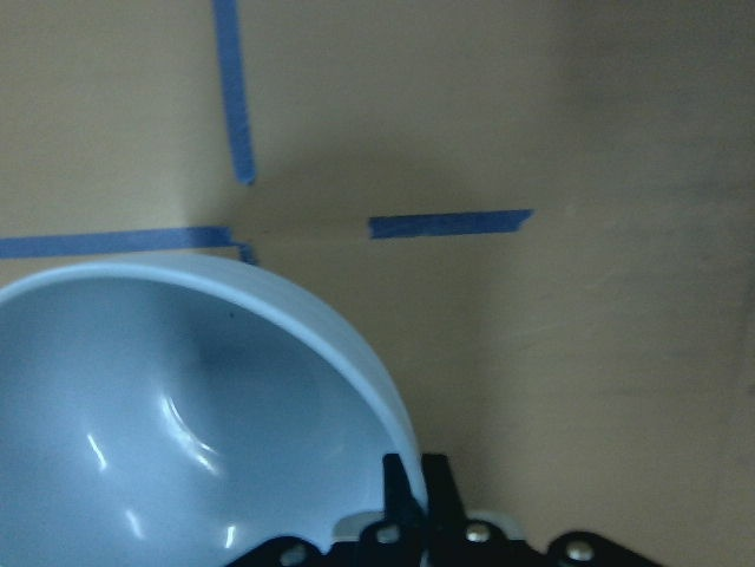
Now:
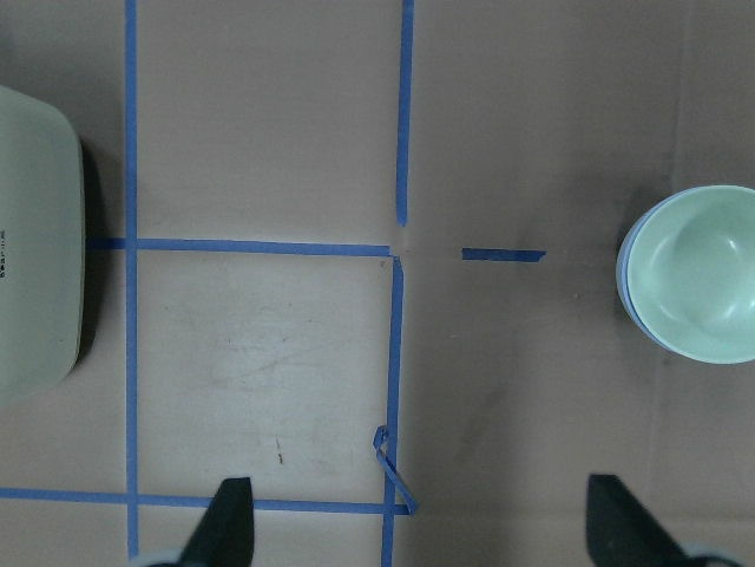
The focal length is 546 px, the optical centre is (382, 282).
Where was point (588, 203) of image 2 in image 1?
[614, 108]
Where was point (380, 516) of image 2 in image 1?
out of view
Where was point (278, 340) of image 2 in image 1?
hidden
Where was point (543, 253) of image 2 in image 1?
[527, 214]
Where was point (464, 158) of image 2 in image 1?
[354, 31]
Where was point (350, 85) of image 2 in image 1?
out of view
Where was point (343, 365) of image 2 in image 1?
hidden
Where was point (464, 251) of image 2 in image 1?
[373, 222]
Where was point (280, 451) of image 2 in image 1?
out of view
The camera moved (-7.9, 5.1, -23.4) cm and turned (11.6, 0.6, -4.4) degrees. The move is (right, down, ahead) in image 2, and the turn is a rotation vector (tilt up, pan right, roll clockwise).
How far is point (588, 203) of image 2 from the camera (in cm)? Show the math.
Match in image 1: (614, 108)
Lens distortion: small
Without the rotation = (614, 108) rotated by (-11.6, -0.6, 4.4) degrees = (606, 241)
Shift in y = 241 − 203 = 38 px
Pixels from centre = 241 − 282 = -41 px
Depth = (focal length × move down − pixels from centre × move ahead) ÷ shift = (546 × 5.1 − (-41) × (-23.4)) ÷ 38 = (2784.6 − 959.4) ÷ 38 = 1825.2 ÷ 38 = 48.0 cm
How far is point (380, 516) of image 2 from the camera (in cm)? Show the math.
Match in image 1: out of view, so can't triangulate
Estimated depth ≈ 50.7 cm
